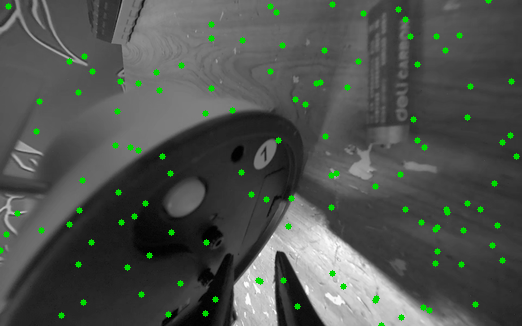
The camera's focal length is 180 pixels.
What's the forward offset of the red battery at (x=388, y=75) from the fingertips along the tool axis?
1.0 cm
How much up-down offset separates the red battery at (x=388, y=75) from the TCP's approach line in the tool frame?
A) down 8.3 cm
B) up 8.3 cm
B
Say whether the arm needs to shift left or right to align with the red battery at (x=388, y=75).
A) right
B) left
A
